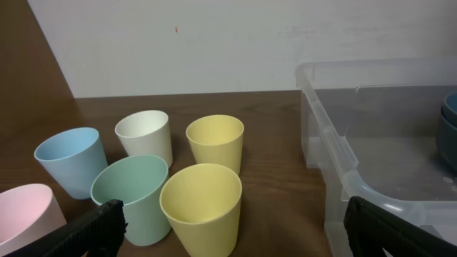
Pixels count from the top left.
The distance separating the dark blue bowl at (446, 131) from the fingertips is 33 cm.
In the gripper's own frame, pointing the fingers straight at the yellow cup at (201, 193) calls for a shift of 3 cm left and 10 cm down.
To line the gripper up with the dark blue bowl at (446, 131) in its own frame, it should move 27 cm right and 5 cm down.
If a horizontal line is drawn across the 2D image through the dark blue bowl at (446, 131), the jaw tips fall below it.
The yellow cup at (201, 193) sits 17 cm from the gripper's fingertips.
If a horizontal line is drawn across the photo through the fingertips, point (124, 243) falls below it.
